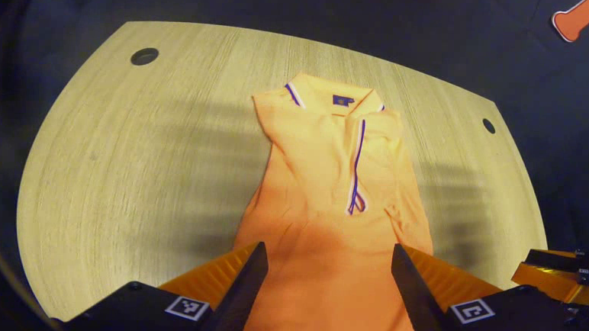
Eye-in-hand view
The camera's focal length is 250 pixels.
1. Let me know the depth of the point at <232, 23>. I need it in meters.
0.423 m or so.
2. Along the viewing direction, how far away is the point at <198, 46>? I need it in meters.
The point at <198, 46> sits about 0.407 m away.
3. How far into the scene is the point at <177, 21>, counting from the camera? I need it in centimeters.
41.0 cm from the camera.
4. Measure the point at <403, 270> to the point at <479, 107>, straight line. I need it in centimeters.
Straight line: 68.6 cm.
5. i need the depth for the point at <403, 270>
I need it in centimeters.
11.7 cm, roughly.
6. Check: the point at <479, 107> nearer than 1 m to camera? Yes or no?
Yes.
